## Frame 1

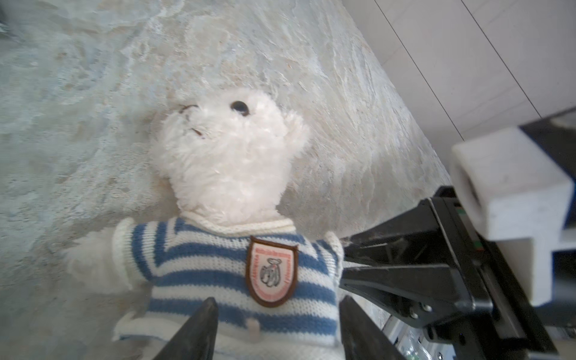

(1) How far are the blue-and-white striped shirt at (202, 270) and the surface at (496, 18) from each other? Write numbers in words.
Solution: seven hundred four millimetres
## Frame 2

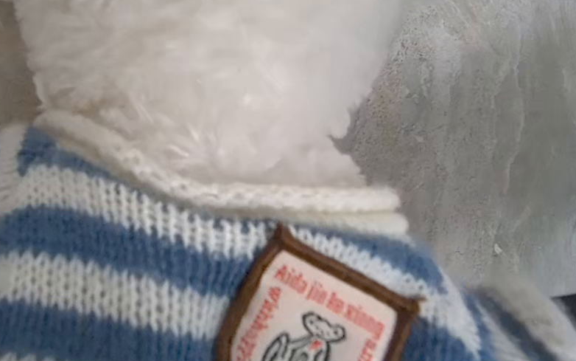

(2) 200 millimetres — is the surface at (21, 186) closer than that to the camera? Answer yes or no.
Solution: yes
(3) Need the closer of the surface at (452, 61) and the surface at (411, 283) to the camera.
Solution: the surface at (411, 283)
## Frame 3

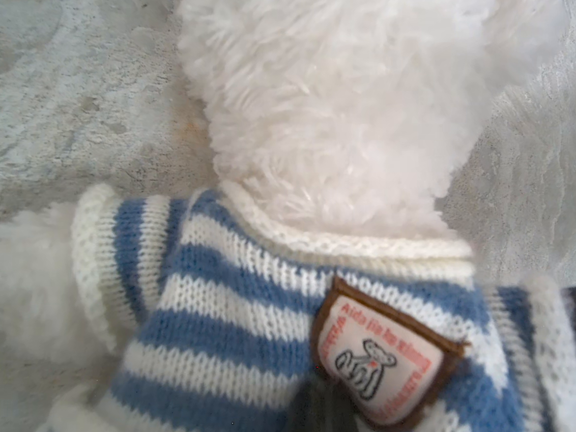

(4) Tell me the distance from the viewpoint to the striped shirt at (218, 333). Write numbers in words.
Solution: eighty-eight millimetres
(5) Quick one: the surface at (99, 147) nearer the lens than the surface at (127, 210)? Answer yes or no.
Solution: no
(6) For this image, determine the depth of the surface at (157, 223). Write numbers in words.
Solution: one hundred eight millimetres
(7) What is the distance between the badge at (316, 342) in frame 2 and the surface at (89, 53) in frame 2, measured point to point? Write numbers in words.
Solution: sixty-eight millimetres
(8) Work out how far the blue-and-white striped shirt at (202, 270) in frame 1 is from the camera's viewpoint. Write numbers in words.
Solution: one hundred twenty-three millimetres
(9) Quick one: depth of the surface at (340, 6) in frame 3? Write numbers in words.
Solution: ninety-one millimetres
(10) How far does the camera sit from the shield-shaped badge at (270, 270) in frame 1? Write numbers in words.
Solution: one hundred twenty-two millimetres
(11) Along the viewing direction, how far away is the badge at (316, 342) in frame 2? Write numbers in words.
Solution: ninety-three millimetres
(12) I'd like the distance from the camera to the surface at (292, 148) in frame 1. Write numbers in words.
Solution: one hundred eighty-six millimetres
